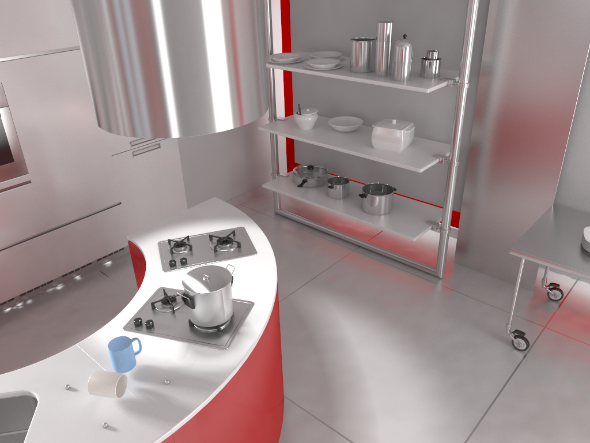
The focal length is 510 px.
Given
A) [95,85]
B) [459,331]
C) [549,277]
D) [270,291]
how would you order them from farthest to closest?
[549,277] → [459,331] → [270,291] → [95,85]

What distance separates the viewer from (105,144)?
12.3ft

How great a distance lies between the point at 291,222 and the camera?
182 inches

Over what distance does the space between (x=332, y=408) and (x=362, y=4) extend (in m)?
2.80

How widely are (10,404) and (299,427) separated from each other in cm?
141

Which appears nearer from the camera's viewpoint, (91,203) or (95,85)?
(95,85)

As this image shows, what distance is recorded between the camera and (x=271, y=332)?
2147mm

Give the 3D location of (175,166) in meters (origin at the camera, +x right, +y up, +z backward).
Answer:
(-1.00, 0.46, -4.29)

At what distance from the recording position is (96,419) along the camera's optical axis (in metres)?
1.63

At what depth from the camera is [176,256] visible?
2485 millimetres

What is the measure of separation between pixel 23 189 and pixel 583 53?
354cm

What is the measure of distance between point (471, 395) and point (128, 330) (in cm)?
188

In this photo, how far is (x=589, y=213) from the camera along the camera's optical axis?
3172mm

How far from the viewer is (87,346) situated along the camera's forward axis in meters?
1.94

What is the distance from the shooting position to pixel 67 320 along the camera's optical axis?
3483 mm

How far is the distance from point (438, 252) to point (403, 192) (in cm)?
65

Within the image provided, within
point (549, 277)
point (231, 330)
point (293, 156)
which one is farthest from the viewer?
point (293, 156)

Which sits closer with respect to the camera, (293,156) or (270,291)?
(270,291)

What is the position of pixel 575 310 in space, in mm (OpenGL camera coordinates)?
(1875, -592, -3418)

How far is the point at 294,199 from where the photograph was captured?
5046mm

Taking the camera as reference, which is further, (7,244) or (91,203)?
(91,203)

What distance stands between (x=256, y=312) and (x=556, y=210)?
218 centimetres

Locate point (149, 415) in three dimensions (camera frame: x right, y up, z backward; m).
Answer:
(-0.47, -0.62, -1.64)
